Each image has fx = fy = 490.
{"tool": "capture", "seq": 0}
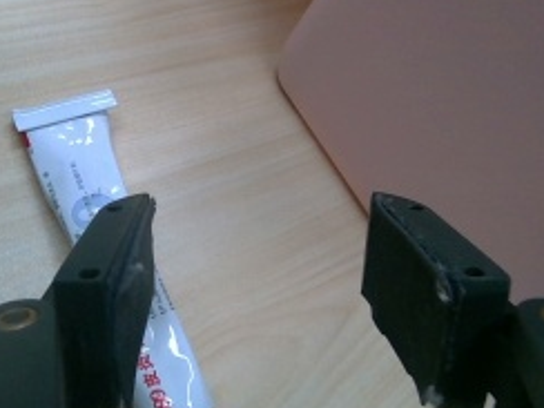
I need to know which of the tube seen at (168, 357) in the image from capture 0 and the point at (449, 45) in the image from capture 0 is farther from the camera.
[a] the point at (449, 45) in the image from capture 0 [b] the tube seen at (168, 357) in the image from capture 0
[a] the point at (449, 45) in the image from capture 0
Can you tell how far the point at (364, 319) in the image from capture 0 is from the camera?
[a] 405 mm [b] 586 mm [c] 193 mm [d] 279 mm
[c] 193 mm
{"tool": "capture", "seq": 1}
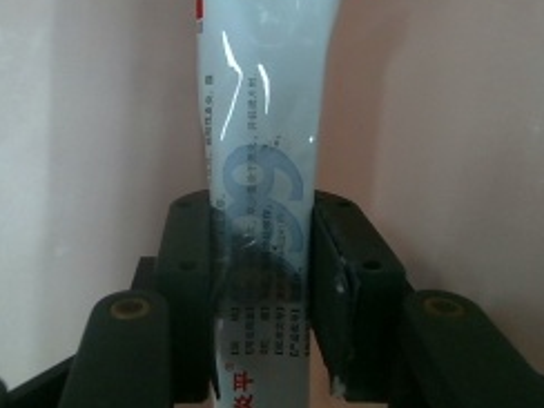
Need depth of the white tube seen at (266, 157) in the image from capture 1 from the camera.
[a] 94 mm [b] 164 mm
[a] 94 mm
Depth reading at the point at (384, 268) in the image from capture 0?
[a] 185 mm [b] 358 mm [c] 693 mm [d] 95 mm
[d] 95 mm
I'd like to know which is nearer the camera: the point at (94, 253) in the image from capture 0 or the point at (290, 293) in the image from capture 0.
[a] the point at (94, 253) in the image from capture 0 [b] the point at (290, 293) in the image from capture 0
[a] the point at (94, 253) in the image from capture 0
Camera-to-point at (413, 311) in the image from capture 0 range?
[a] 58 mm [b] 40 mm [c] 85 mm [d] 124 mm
[c] 85 mm
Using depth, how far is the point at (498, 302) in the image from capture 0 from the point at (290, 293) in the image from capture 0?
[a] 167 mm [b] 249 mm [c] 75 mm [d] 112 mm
[d] 112 mm
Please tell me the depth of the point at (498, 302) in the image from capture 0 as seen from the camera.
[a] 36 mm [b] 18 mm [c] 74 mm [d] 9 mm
[c] 74 mm
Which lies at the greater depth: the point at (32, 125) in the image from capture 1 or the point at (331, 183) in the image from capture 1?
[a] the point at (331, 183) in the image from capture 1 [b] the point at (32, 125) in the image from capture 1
[a] the point at (331, 183) in the image from capture 1
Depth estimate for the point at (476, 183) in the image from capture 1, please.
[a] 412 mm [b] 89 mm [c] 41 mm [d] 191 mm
[d] 191 mm
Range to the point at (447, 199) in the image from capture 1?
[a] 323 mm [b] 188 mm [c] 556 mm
[b] 188 mm
